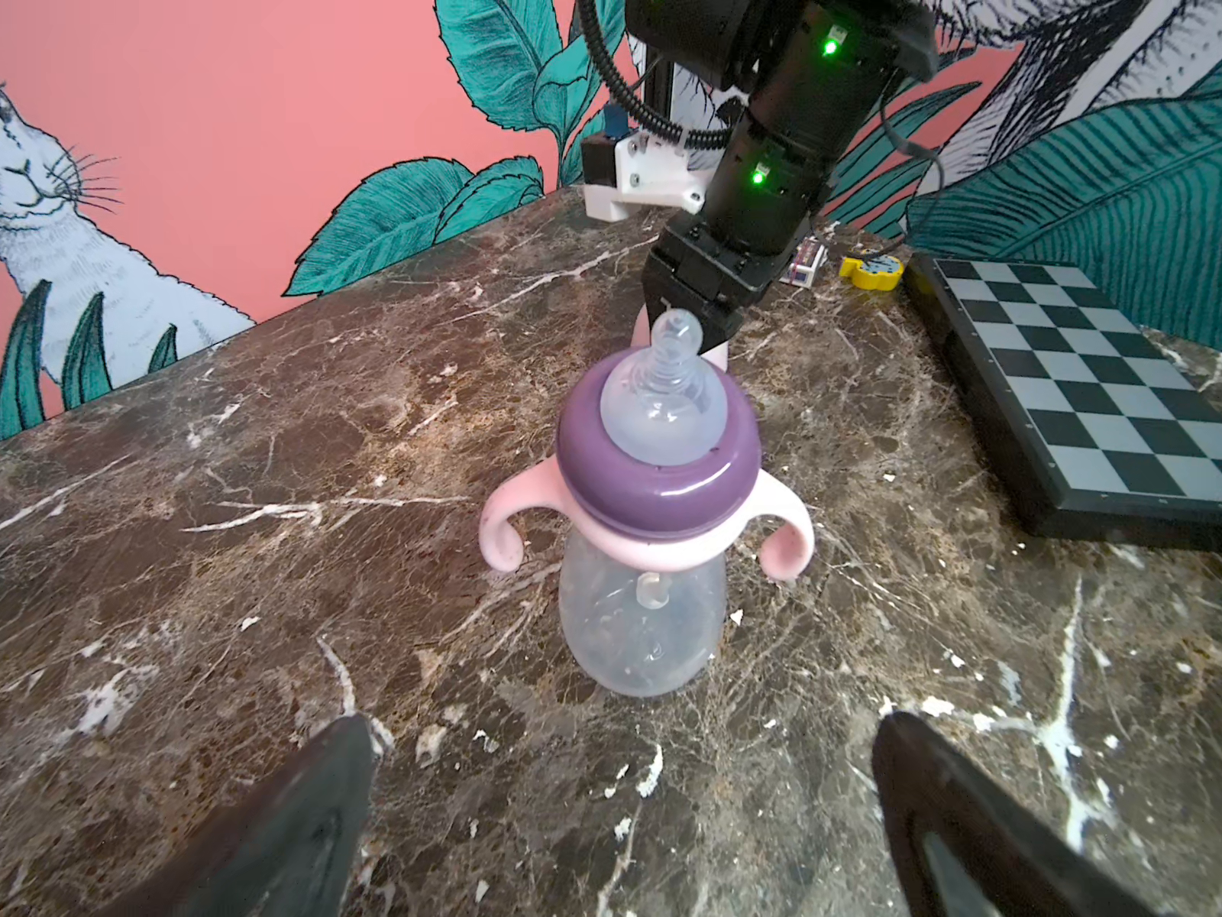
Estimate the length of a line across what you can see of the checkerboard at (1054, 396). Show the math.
Real size ≈ 28.9 cm
Edges: (923, 255), (1195, 547)
Size in pixels = sqrt((1195 - 923)^2 + (547 - 255)^2) = 399 px
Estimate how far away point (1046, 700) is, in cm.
25.3
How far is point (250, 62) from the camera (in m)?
0.41
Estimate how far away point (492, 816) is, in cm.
21.9
